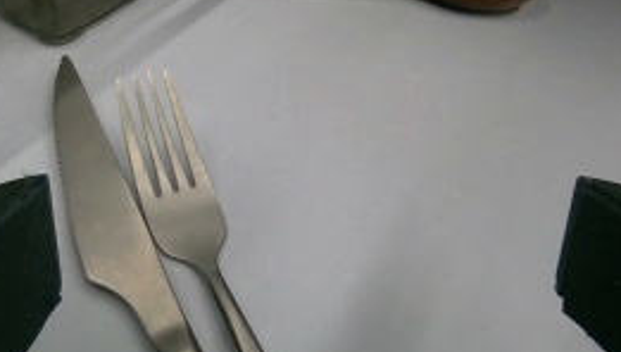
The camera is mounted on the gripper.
Which of the steel fork near (x=182, y=205) and the spot at (x=355, y=8) is the camera farther from?
It's the spot at (x=355, y=8).
I want to know how far the steel knife near (x=103, y=220) is from the camera.
The depth is 154 mm.
How far is the spot at (x=348, y=222) from where the picture was taken?
About 176 mm from the camera.
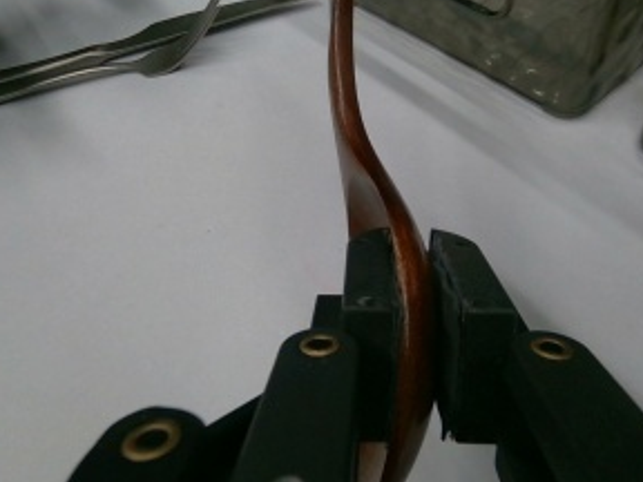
Which of the spot at (x=92, y=119) and the spot at (x=503, y=7) is the camera farther from?
It's the spot at (x=92, y=119).
I want to know how far the spot at (x=262, y=126) is from the camera.
The depth is 220 mm.
How far is the spot at (x=304, y=277) from where the picture was taken?
About 171 mm from the camera.
